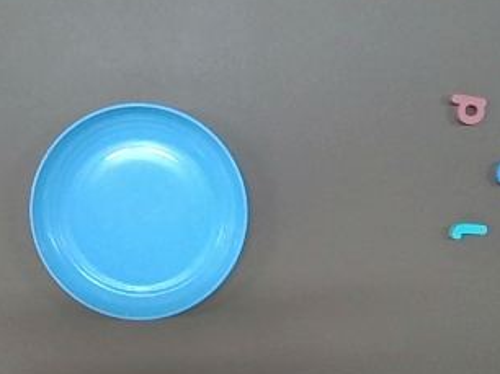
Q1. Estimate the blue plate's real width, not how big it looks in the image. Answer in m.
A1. 0.199

